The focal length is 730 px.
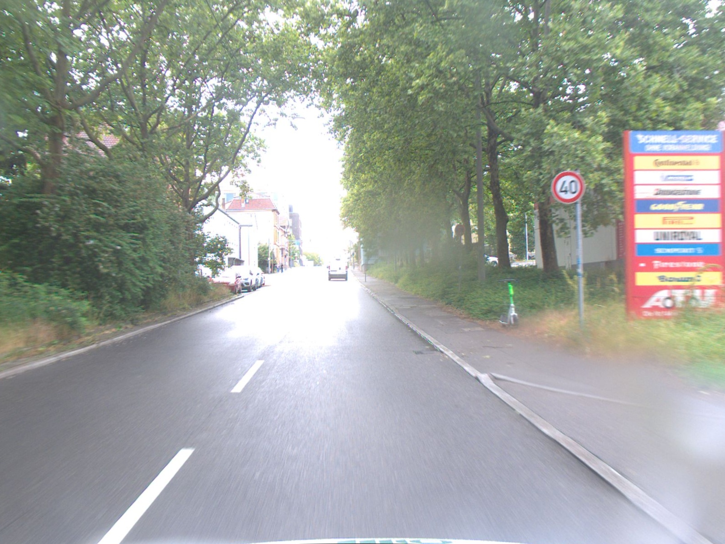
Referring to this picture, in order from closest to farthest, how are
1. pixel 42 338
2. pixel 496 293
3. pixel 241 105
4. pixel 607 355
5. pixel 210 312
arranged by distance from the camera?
1. pixel 607 355
2. pixel 42 338
3. pixel 496 293
4. pixel 210 312
5. pixel 241 105

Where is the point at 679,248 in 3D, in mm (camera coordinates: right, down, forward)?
(6000, -420, 13915)

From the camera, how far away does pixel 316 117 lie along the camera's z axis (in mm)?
33970

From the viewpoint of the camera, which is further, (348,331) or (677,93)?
(677,93)

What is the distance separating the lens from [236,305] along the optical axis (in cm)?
2946

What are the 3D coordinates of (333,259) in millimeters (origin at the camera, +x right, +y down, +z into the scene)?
(-3070, -1280, 76683)

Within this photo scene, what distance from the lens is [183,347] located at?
14.1 m

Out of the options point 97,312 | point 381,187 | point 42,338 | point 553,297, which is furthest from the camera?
point 381,187

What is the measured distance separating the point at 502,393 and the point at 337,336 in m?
7.76

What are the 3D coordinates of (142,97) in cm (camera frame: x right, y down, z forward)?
(-689, -520, 2282)

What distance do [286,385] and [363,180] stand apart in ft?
93.5

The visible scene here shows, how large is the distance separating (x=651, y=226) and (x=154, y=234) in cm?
1142

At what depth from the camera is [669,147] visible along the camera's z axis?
45.6 feet

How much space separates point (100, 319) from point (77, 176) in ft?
10.3

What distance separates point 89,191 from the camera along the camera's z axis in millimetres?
16911

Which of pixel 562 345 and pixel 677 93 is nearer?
pixel 562 345

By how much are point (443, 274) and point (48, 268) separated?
72.7 feet

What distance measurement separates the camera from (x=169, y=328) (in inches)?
734

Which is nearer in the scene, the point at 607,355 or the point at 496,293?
the point at 607,355

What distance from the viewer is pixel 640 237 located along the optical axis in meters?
13.9

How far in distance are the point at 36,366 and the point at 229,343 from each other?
444 cm

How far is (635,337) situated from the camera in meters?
11.6

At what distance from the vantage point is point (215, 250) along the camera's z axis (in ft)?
118
